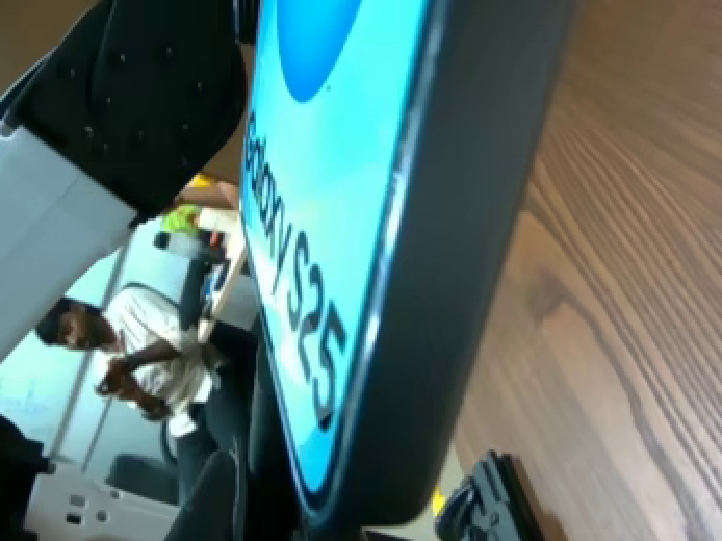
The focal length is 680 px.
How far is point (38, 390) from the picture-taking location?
3.118m

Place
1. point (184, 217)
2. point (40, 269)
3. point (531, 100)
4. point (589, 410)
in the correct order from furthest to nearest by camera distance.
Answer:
1. point (184, 217)
2. point (589, 410)
3. point (40, 269)
4. point (531, 100)

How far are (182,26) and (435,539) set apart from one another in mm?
526

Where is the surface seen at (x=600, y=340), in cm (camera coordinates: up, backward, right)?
(-5.0, -52.4, 17.3)

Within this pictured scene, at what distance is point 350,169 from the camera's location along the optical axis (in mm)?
45

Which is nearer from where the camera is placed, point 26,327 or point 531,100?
point 531,100

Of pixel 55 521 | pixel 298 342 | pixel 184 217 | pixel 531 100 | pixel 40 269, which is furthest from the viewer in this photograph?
pixel 184 217

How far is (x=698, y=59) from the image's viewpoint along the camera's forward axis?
1.676 feet

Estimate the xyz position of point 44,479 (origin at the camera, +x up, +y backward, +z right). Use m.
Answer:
(-0.106, -0.328, -0.160)

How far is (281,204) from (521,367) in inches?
21.83

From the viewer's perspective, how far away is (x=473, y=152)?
0.115 feet

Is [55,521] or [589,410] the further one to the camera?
[589,410]

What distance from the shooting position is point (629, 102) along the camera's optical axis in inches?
22.19

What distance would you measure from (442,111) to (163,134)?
188 millimetres

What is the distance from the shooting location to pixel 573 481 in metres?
0.511

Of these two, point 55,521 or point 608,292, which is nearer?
point 55,521

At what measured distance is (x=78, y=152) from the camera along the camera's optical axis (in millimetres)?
207

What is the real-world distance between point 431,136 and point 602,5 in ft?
2.209

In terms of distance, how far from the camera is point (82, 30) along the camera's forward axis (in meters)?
0.188

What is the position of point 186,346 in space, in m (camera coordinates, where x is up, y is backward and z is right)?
(-0.272, -2.380, -0.629)

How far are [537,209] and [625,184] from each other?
103mm

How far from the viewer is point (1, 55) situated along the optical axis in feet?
2.340
